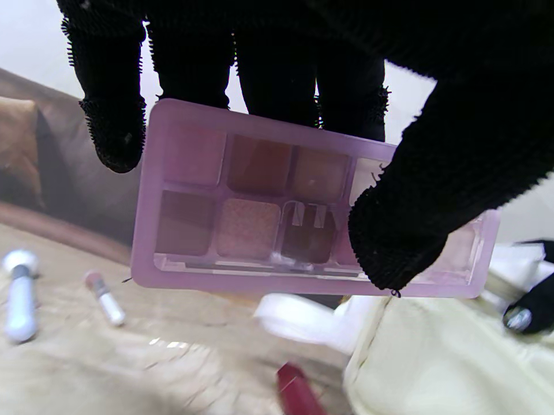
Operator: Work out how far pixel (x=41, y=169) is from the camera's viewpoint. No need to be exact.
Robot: 46 centimeters
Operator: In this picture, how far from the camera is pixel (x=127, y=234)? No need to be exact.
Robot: 50 centimeters
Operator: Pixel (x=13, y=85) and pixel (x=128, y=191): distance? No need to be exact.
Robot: 23 centimeters
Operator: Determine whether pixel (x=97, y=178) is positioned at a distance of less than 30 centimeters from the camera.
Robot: nope
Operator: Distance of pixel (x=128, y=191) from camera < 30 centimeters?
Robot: nope
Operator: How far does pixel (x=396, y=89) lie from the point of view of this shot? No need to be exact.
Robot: 54 centimeters
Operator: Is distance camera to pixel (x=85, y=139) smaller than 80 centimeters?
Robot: yep
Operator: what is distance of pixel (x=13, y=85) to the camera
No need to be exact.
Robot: 44 centimeters
